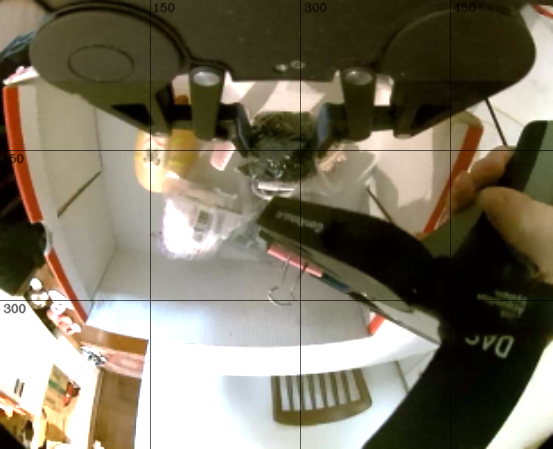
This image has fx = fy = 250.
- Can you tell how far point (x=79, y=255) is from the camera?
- 0.169 meters
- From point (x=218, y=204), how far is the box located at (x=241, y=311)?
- 0.105 meters
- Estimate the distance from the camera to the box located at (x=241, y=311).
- 0.228 meters
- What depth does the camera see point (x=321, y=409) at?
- 0.882 meters
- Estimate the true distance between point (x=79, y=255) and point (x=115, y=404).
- 2.932 meters
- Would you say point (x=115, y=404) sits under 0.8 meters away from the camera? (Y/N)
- N
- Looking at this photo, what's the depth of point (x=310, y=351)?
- 0.434 meters
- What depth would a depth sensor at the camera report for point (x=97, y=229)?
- 0.205 meters
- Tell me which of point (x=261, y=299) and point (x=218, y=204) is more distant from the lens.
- Point (x=261, y=299)
